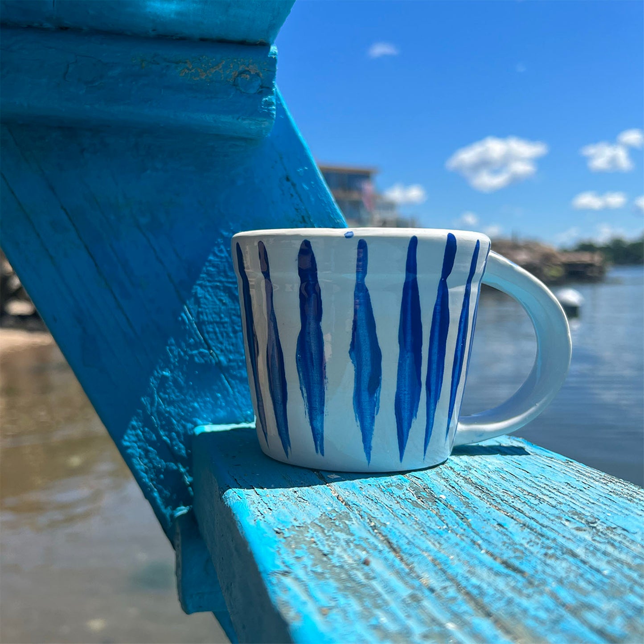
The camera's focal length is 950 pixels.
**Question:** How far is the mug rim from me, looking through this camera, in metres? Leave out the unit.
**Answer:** 0.33

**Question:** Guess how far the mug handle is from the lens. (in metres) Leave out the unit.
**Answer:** 0.38

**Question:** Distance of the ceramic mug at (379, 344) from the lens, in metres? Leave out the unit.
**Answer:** 0.34

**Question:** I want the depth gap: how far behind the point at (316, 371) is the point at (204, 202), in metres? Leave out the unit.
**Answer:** 0.08

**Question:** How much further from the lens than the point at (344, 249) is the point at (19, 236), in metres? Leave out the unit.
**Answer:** 0.07

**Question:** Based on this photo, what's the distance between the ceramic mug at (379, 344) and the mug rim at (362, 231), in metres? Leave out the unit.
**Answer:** 0.04

